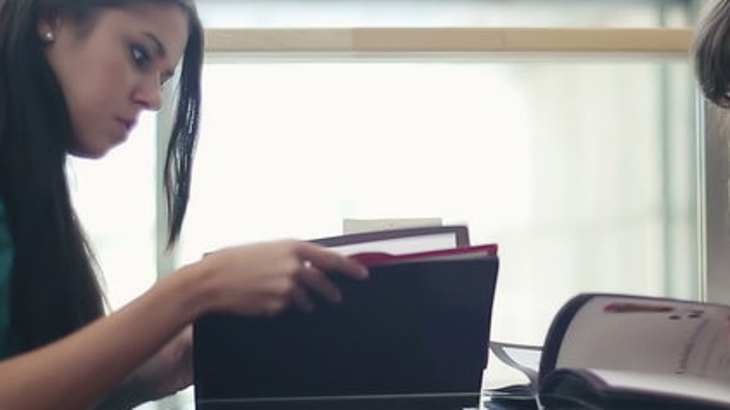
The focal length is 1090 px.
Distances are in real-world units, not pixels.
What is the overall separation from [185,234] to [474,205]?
125 centimetres

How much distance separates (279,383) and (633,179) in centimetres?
334

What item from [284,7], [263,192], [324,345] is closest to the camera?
[324,345]

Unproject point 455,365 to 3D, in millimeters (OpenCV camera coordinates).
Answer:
(89, 159, 1068)

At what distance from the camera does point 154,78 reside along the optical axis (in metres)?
1.25

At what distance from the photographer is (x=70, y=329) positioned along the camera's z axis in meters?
1.17

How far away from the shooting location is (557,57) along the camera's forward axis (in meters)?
1.64

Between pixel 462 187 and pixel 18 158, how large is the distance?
2.91 m

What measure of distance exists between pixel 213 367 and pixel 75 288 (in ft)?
0.69

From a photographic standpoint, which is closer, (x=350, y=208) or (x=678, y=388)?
(x=678, y=388)

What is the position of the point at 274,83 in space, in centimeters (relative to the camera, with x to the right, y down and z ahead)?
(-31, -41, 376)

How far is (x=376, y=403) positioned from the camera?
1.04 metres

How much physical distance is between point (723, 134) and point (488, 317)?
2.66 feet

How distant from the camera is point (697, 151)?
1.71m

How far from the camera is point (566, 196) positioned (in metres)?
4.18

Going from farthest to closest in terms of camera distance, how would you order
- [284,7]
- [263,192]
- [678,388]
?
[284,7], [263,192], [678,388]

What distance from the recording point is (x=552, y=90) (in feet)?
13.7

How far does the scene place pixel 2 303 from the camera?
43.7 inches

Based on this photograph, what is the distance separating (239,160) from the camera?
3645 mm

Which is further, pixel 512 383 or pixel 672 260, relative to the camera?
pixel 672 260

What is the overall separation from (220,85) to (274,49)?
5.65ft

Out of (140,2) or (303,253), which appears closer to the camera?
(303,253)

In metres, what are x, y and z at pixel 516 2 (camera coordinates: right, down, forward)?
(0.62, -0.82, 4.43)
